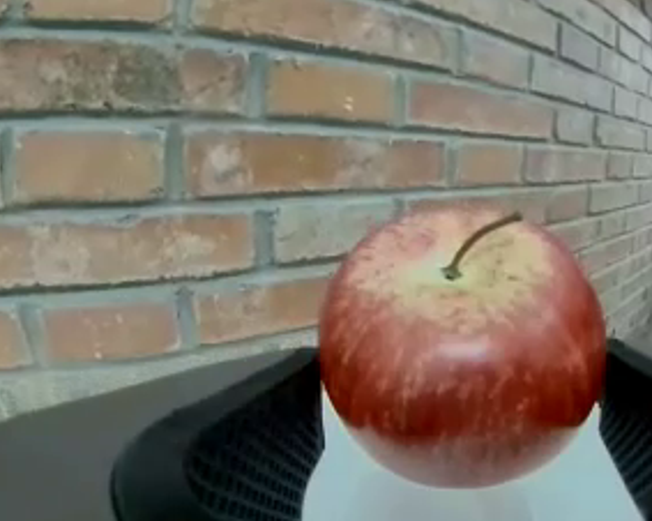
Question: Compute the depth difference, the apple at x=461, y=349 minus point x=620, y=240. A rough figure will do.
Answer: -0.46 m

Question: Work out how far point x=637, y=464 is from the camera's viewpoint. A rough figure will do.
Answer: 0.05 m

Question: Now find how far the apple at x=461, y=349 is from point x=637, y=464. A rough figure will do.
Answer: 0.05 m

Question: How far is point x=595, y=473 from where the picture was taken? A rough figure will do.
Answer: 0.20 m

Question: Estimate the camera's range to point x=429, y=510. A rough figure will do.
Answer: 0.22 m

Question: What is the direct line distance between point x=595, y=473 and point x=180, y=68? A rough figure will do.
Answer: 0.42 m

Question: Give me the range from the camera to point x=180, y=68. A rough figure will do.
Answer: 0.22 m

